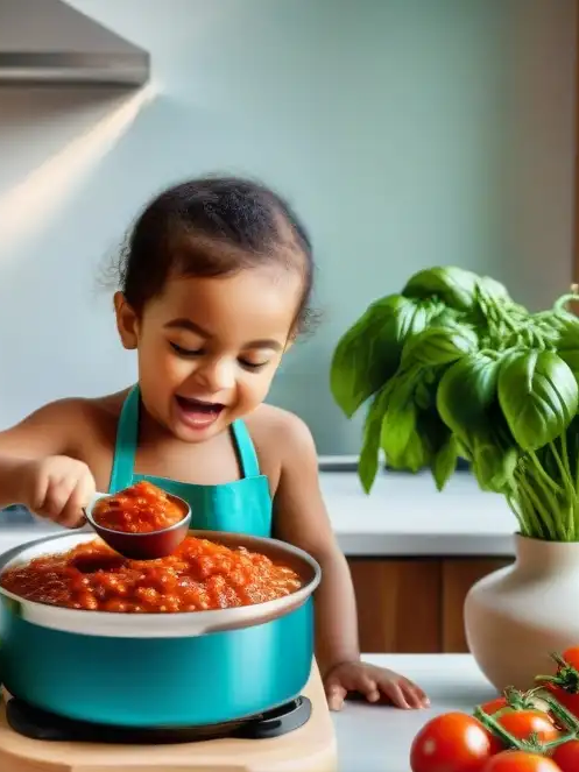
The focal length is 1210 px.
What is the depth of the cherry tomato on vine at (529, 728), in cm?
94.4
